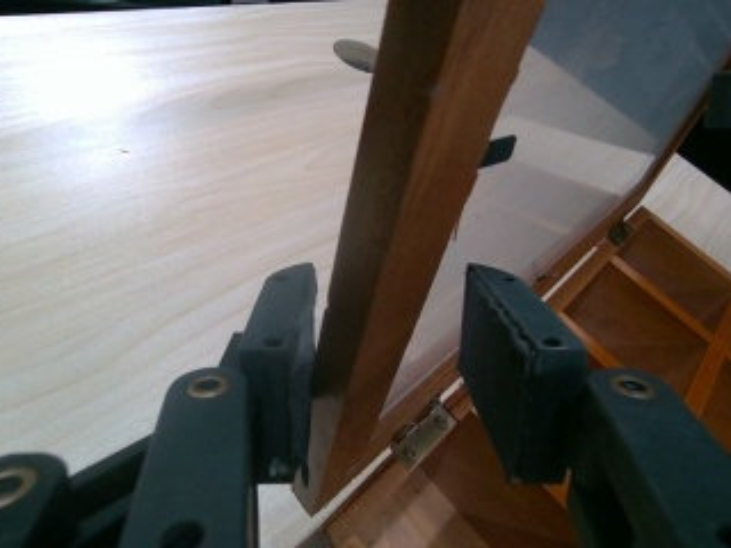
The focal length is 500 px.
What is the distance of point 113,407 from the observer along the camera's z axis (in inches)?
6.78

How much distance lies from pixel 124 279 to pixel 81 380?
4.8 cm

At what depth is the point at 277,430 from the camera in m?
0.07

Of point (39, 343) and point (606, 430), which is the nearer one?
point (606, 430)

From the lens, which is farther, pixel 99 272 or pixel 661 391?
pixel 99 272

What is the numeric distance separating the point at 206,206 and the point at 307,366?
0.604 feet

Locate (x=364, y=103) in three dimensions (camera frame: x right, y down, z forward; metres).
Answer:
(-0.001, -0.123, 0.360)

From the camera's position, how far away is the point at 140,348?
0.19 meters

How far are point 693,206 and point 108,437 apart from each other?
18.84 inches

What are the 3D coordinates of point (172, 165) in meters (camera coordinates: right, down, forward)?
(-0.102, -0.057, 0.255)

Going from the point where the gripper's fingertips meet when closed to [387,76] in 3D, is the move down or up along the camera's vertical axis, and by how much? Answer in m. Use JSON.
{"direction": "up", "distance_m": 0.029}

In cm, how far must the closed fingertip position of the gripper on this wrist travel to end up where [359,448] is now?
3.2

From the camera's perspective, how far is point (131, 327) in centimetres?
19.3

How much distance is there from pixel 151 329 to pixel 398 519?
120 millimetres

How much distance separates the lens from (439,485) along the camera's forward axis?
0.20 metres

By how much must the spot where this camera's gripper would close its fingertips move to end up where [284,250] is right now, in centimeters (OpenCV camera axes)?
(-4.5, -2.0, 13.3)

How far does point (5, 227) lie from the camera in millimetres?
201

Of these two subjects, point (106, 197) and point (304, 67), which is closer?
point (106, 197)

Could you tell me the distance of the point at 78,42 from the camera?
0.960 ft

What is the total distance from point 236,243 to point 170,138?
0.08 m

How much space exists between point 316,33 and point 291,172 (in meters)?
0.18

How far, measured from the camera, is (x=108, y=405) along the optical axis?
6.79 inches

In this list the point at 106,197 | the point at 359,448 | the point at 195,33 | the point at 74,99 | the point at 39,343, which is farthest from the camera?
the point at 195,33

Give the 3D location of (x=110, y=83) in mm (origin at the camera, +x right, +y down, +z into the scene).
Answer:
(-148, -111, 279)

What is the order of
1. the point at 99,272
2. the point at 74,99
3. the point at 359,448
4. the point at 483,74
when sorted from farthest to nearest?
the point at 74,99, the point at 99,272, the point at 359,448, the point at 483,74

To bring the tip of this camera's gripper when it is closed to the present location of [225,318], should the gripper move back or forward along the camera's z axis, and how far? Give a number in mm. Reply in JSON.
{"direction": "forward", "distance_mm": 97}

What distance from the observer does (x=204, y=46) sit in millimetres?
336
